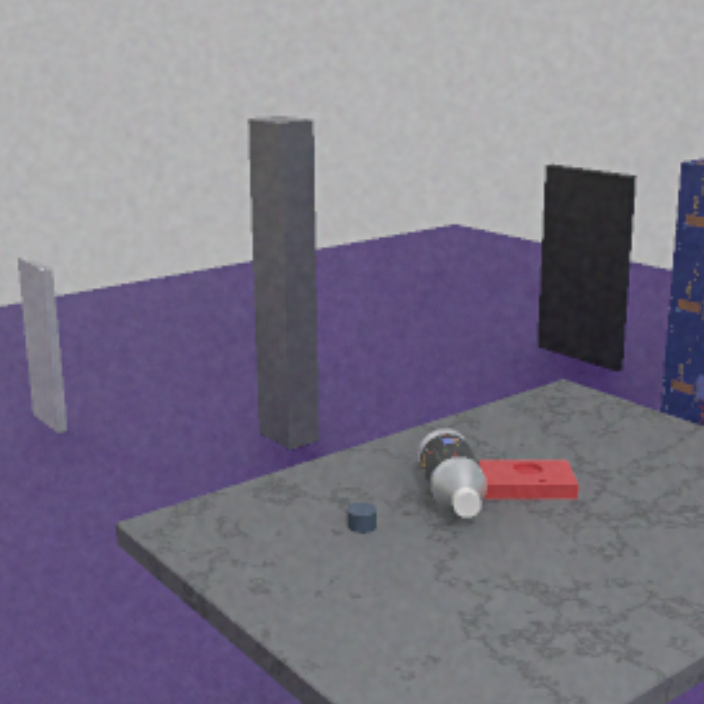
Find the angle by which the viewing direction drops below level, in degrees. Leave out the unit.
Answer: 18
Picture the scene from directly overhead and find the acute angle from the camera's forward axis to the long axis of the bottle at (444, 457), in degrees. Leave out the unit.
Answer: 6
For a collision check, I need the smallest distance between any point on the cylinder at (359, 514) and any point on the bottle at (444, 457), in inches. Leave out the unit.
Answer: 2.7
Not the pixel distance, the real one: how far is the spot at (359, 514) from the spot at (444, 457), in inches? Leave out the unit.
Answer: 4.9
